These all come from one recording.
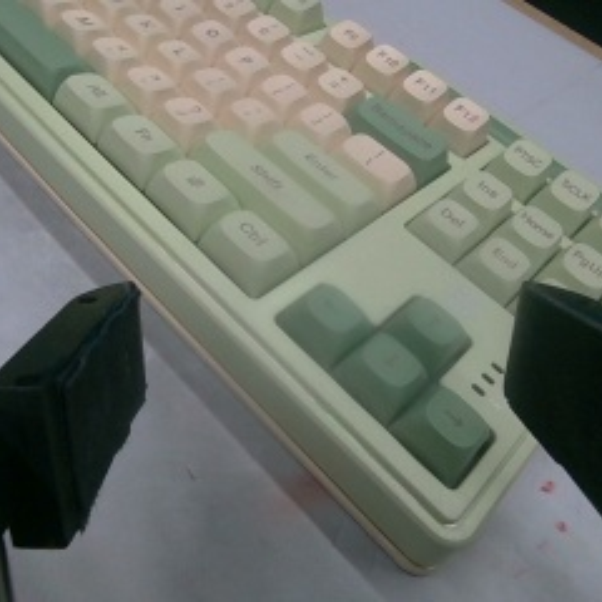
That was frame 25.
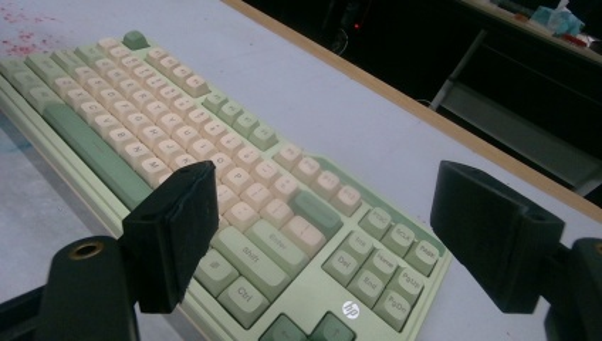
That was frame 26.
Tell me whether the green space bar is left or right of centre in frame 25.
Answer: Left
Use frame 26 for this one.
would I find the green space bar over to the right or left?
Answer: Left
